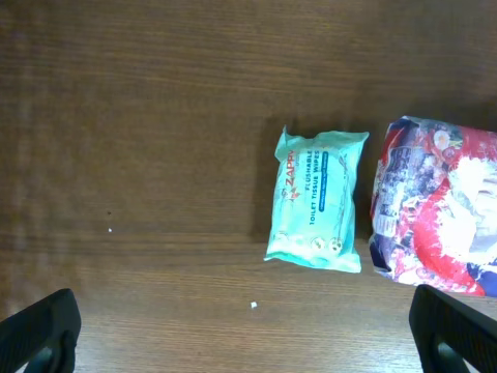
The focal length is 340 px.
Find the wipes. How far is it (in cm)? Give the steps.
Position in the image: (317, 197)
Endpoints: (312, 267), (321, 132)
Apparent size = √((321 − 312)² + (267 − 132)²) = 135 px
True size ≈ 11.8 cm
Depth = focal length × true size / apparent size = 340 × 11.8 / 135 = 29.7 cm
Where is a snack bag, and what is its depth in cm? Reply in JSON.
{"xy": [459, 212], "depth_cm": 25.7}
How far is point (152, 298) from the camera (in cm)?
31.9
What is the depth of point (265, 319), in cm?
32.1
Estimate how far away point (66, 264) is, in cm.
31.7
